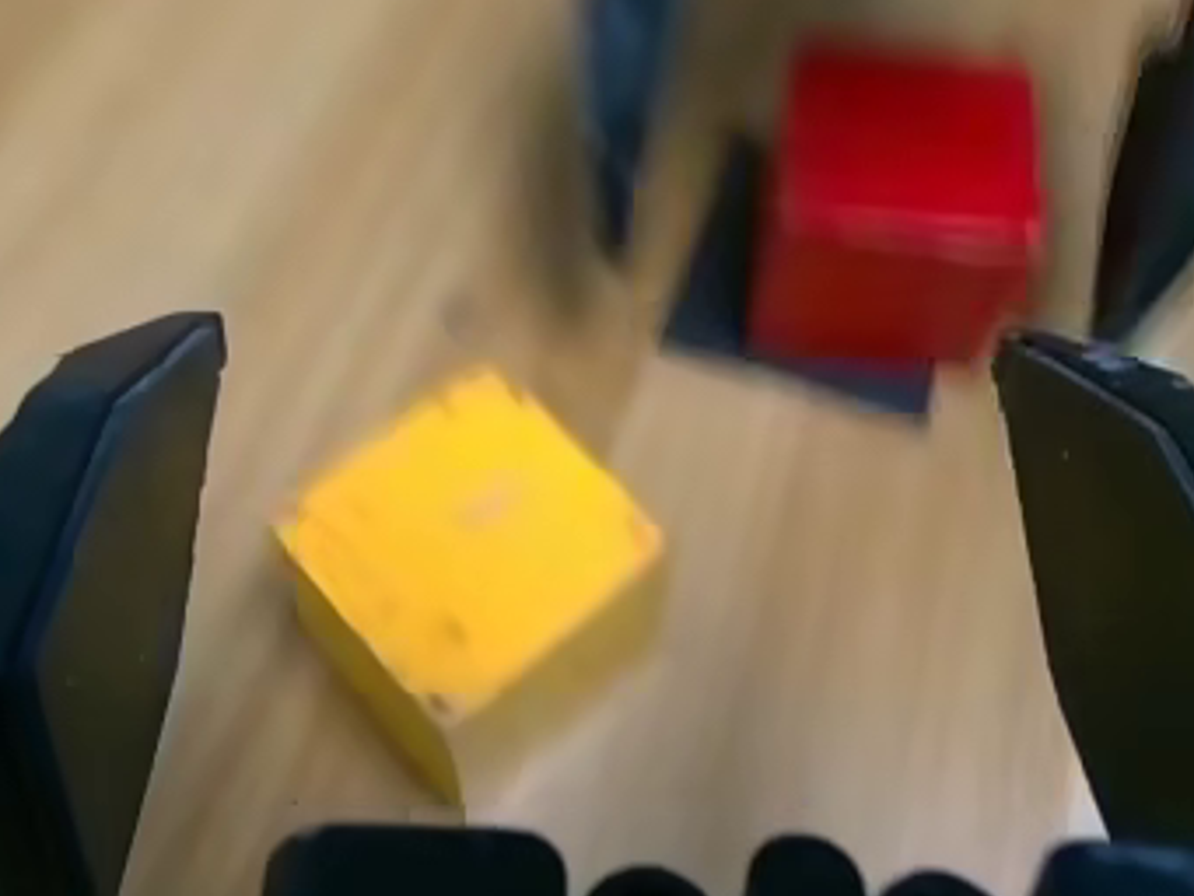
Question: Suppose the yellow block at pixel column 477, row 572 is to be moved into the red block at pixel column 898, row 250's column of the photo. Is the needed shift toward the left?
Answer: no

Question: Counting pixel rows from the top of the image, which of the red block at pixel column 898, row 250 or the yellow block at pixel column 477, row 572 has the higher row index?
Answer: the yellow block

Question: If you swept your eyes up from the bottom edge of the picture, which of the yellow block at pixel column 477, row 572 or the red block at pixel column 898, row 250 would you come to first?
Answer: the yellow block

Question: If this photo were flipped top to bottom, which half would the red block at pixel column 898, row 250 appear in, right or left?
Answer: right

